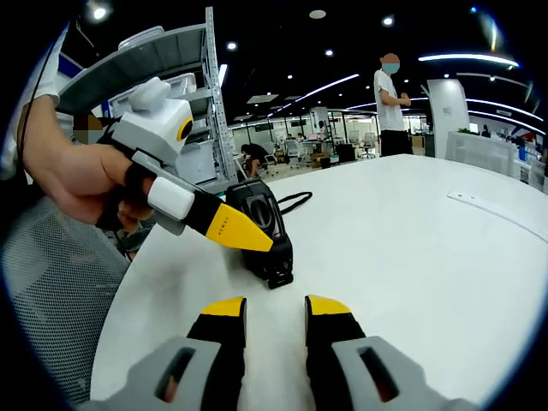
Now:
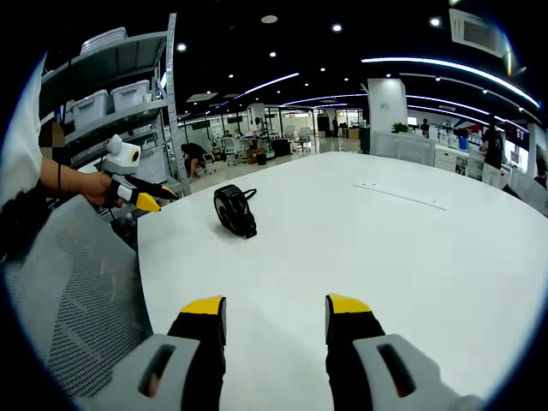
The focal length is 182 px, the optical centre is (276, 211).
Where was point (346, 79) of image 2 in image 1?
[406, 80]
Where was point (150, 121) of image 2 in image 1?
[201, 115]
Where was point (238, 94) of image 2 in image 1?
[299, 96]
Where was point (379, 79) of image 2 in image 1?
[438, 80]
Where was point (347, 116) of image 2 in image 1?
[409, 123]
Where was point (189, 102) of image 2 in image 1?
[250, 103]
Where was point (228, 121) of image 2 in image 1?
[291, 124]
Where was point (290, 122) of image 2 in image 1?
[354, 127]
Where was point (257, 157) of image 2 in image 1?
[321, 162]
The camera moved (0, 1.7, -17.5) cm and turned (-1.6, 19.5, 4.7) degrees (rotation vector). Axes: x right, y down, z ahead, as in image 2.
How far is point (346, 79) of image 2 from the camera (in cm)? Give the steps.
In image 1: (406, 80)
Lens distortion: too large to triangulate
Estimated depth ≈ 418.1 cm
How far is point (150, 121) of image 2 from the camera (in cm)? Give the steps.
In image 1: (201, 115)
Lens distortion: too large to triangulate
Estimated depth ≈ 110.7 cm
